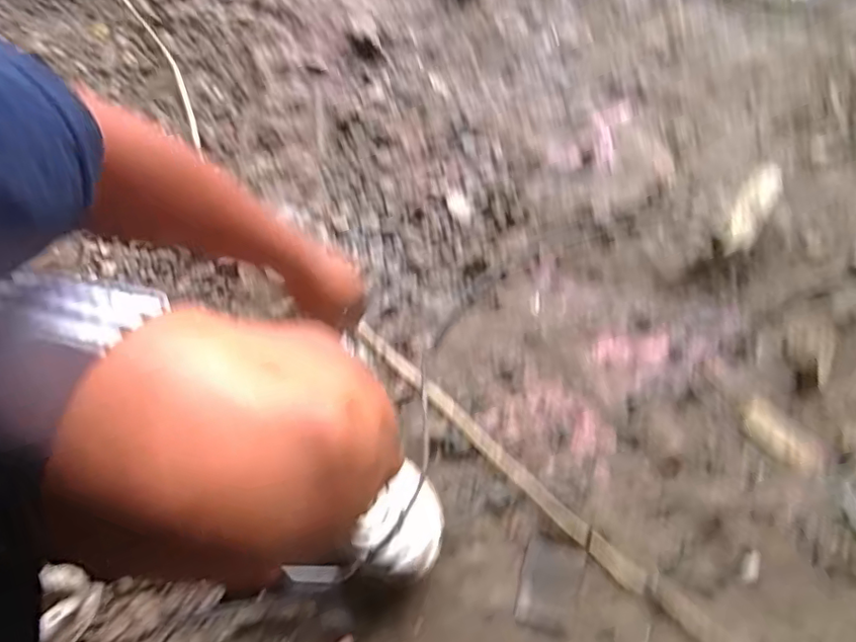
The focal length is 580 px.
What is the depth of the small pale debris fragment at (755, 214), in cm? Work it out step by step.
Edge pixels: (777, 163), (724, 255)
Physical span: about 14.6 cm
Span in the image = sqrt((777 - 724)^2 + (255 - 163)^2) = 106 px
Depth = focal length * physical span / span in the image = 580 * 14.6 / 106 = 79.9 cm
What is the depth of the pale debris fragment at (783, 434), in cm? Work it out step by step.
Edge pixels: (740, 405), (823, 469)
Physical span: about 13.6 cm
Span in the image = sqrt((823 - 740)^2 + (469 - 405)^2) = 105 px
Depth = focal length * physical span / span in the image = 580 * 13.6 / 105 = 75.1 cm
